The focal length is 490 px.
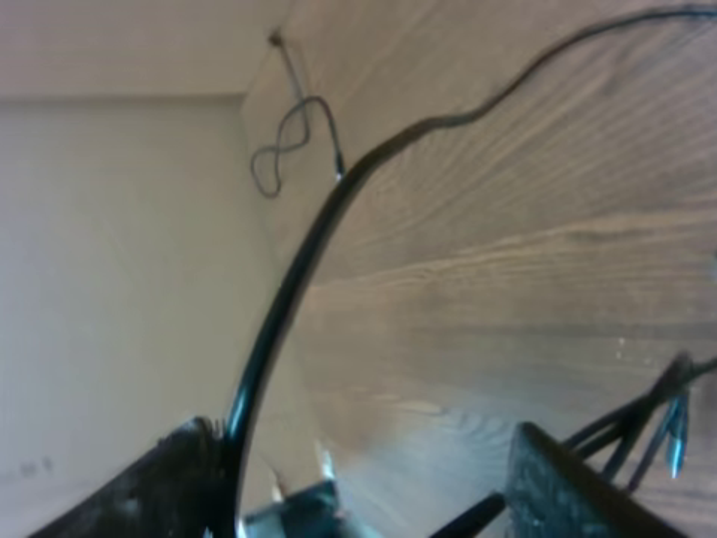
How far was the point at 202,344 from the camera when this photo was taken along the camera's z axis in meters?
0.886

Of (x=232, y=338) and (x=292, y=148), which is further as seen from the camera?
(x=232, y=338)

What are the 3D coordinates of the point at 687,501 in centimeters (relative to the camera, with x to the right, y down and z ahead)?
(21.2, 14.9, 30.3)

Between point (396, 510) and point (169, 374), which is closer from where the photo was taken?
point (396, 510)

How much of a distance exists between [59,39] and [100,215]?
0.296 metres

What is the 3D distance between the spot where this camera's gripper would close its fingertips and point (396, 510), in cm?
69.0

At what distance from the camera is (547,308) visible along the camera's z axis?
371 millimetres

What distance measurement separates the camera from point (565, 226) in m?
0.341

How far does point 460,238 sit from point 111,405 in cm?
67.6

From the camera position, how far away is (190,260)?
2.935ft

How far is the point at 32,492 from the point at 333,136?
0.712 metres

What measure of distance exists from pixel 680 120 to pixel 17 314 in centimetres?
89.6

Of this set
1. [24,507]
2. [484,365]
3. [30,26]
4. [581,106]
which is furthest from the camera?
[24,507]

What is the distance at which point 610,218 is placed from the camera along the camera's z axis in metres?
0.309

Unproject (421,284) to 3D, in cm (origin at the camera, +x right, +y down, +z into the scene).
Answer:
(6.9, 1.7, 52.0)

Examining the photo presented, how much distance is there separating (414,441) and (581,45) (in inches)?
18.95

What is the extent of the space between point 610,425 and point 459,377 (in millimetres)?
171

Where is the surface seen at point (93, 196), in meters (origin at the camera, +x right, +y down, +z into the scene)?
(-0.452, -0.124, 0.836)

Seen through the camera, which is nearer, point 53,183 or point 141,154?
point 53,183

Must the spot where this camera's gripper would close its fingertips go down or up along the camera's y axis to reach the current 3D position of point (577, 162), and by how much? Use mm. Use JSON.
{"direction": "up", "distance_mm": 106}

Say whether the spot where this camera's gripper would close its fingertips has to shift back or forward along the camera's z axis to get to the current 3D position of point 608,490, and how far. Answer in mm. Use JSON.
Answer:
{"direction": "back", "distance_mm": 29}

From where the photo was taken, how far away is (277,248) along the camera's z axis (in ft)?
3.057

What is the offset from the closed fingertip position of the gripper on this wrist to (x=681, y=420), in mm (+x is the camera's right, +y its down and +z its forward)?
(199, 60, 199)

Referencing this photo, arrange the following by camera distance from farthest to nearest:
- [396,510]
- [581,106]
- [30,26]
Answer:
[396,510]
[30,26]
[581,106]

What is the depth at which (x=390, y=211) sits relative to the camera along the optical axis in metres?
0.543

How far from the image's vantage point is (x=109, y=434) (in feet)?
2.657

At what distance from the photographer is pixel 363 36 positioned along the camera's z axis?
51.3 cm
